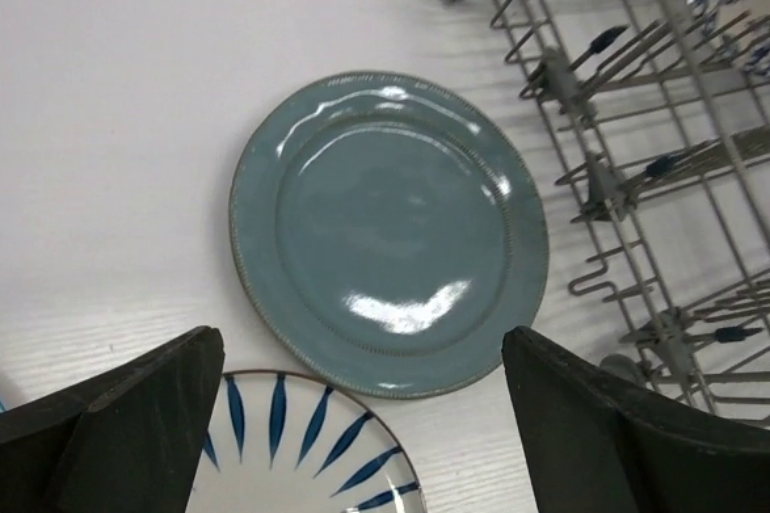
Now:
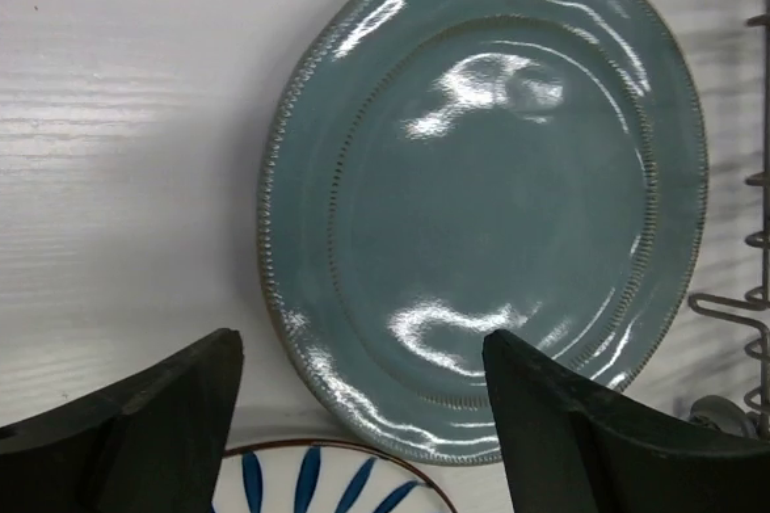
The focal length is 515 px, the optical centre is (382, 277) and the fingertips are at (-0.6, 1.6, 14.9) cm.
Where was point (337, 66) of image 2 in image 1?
[271, 147]
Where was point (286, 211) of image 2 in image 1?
[248, 227]
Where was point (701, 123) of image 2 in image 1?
[523, 165]
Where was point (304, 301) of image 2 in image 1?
[265, 282]
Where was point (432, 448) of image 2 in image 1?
[373, 385]
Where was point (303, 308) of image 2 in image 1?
[266, 288]
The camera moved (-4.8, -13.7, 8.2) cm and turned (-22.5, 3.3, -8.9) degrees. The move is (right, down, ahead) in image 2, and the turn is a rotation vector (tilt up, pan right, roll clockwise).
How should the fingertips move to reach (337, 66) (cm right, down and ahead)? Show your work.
In image 1: (271, 147)
Lens distortion: small
Without the rotation = (271, 147) rotated by (22.5, -3.3, 8.9) degrees = (256, -134)
Shift in y = -134 - 66 = -200 px
Pixels from centre = -134 - 277 = -411 px
Depth = (focal length * move down - pixels from centre * move ahead) / shift = (515 * (-13.7) - (-411) * 8.2) / (-200) = (-7055.5 - (-3370.2)) / (-200) = -3685.3 / (-200) = 18.4 cm
Right of the camera = (x - centre x) * depth / focal length = (337 - 382) * 18.4 / 515 = -1.6 cm
Down from the camera = (y - centre y) * depth / focal length = (66 - 277) * 18.4 / 515 = -7.5 cm
From the fingertips = (right, down, depth) - fingertips = (-1.6, -7.5, 18.4) - (-0.6, 1.6, 14.9) = (-1.0, -9.1, 3.5) cm
Is that point where the fingertips would close? no
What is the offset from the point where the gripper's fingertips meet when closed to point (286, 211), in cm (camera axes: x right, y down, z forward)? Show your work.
In image 1: (248, 227)
Lens distortion: small
Without the rotation = (248, 227) rotated by (22.5, -3.3, 8.9) degrees = (223, -27)
Shift in y = -27 - 211 = -238 px
Pixels from centre = -27 - 277 = -304 px
Depth = (focal length * move down - pixels from centre * move ahead) / shift = (515 * (-13.7) - (-304) * 8.2) / (-238) = (-7055.5 - (-2492.8)) / (-238) = -4562.7 / (-238) = 19.2 cm
Right of the camera = (x - centre x) * depth / focal length = (286 - 382) * 19.2 / 515 = -3.6 cm
Down from the camera = (y - centre y) * depth / focal length = (211 - 277) * 19.2 / 515 = -2.5 cm
From the fingertips = (right, down, depth) - fingertips = (-3.6, -2.5, 19.2) - (-0.6, 1.6, 14.9) = (-3.0, -4.1, 4.3) cm
Is that point where the fingertips would close? no
